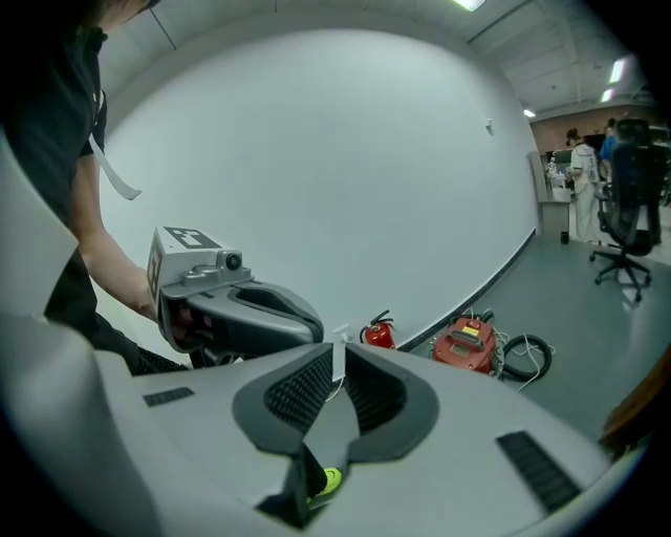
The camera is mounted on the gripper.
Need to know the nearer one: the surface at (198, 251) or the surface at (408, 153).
surface at (198, 251)
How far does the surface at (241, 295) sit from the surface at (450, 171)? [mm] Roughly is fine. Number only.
1148
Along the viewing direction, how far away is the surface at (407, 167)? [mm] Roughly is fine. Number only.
688
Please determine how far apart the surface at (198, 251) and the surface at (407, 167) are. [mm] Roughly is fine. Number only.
899
